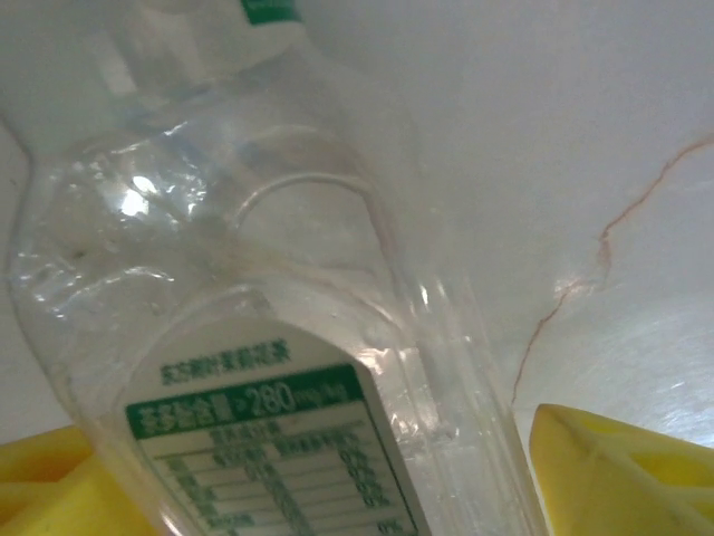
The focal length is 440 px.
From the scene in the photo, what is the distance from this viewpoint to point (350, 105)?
8.7 centimetres

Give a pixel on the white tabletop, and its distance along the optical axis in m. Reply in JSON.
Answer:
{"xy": [558, 134], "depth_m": 0.086}

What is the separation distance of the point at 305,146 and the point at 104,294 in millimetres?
61

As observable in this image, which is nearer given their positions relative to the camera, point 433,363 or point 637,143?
point 637,143

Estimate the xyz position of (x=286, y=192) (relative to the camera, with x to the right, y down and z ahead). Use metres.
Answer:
(-0.014, -0.016, 0.092)

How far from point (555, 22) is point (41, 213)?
0.113 metres

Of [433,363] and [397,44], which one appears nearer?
[397,44]

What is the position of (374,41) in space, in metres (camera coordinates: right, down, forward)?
(0.004, -0.042, 0.082)

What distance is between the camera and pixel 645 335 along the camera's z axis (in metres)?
0.104

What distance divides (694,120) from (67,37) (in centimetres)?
12.3

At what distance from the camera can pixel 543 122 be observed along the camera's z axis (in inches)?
3.37

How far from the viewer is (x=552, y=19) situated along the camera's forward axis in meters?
0.078

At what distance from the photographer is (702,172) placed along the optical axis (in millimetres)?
88

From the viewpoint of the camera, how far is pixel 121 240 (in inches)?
3.85

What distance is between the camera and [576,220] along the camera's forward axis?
93mm

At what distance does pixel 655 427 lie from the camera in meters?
0.115

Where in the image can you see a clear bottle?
(279, 335)
